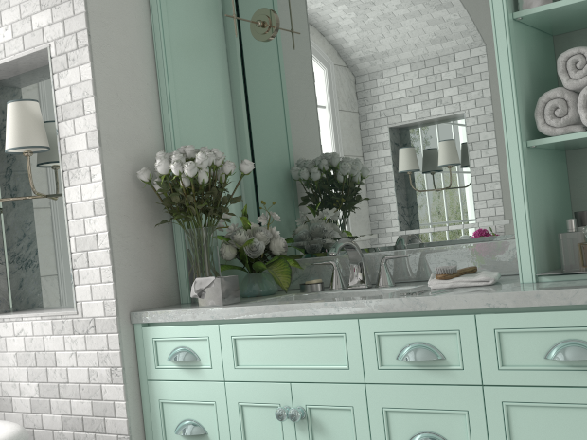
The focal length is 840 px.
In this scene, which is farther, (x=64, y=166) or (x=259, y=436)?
(x=64, y=166)

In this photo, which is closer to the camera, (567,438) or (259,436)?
(567,438)

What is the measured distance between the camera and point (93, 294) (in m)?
3.34

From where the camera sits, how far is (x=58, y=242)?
3.74m

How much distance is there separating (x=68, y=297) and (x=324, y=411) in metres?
1.45

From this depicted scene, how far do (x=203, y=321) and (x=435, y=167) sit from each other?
1.09 metres

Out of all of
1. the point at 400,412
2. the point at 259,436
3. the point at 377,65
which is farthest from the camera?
the point at 377,65

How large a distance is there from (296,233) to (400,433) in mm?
1287

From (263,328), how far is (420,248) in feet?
2.59

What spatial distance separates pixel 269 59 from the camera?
378cm

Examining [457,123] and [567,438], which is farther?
[457,123]

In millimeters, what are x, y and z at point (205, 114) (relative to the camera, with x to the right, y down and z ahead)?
(-390, -471, 3737)

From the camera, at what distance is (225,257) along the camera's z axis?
348cm

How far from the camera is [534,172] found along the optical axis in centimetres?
275

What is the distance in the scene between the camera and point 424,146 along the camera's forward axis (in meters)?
3.35

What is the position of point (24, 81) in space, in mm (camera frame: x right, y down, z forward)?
(-1230, -631, 3828)

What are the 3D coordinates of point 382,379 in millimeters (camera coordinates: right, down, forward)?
(285, 510, 2669)

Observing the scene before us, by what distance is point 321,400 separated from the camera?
9.22 ft

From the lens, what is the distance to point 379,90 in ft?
11.4

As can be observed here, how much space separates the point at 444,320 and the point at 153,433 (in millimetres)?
1363

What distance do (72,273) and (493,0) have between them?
6.32 feet

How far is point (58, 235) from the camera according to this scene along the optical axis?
3.73m

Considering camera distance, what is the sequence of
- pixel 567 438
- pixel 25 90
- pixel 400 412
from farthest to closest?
pixel 25 90, pixel 400 412, pixel 567 438
